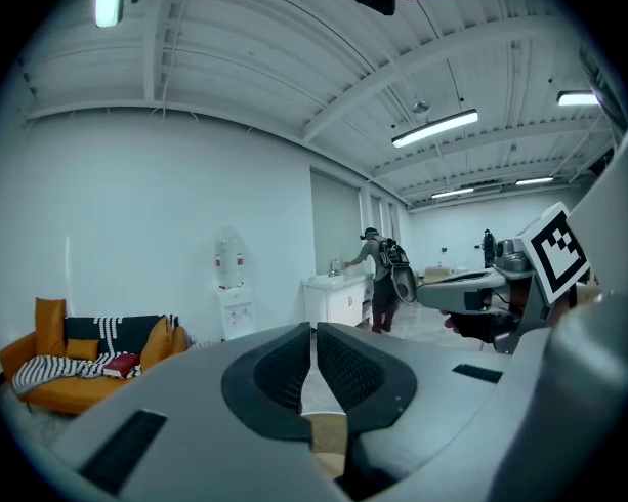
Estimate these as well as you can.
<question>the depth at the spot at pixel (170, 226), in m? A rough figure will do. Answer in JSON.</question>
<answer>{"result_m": 1.12}</answer>
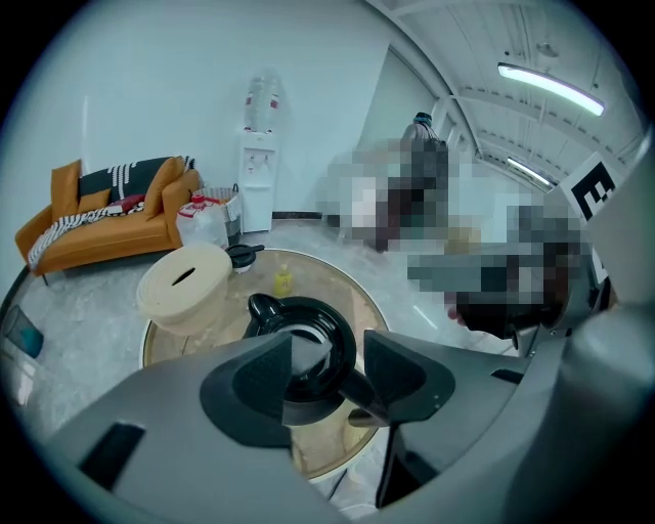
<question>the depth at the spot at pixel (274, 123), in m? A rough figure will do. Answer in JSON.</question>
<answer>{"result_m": 1.01}</answer>
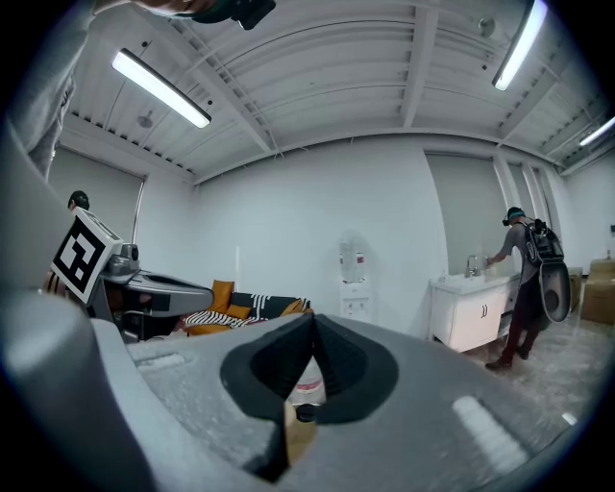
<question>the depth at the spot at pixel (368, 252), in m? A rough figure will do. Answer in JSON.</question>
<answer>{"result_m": 1.63}</answer>
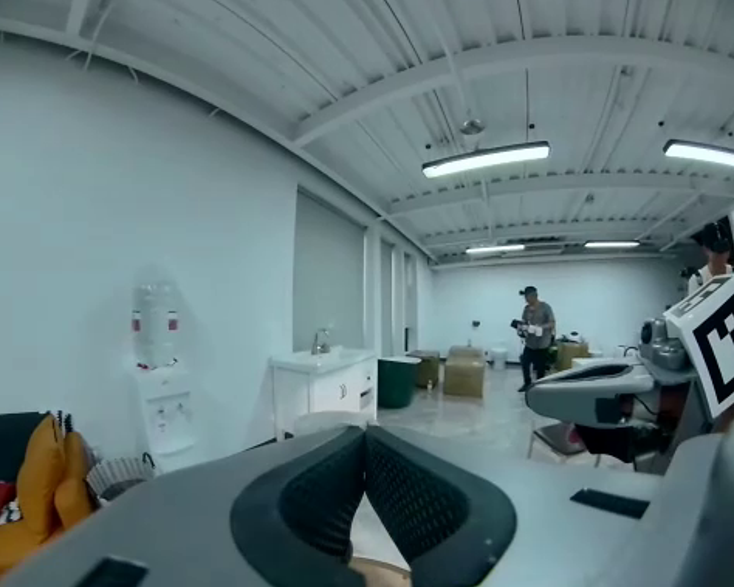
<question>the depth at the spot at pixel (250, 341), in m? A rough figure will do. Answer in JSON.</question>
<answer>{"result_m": 1.71}</answer>
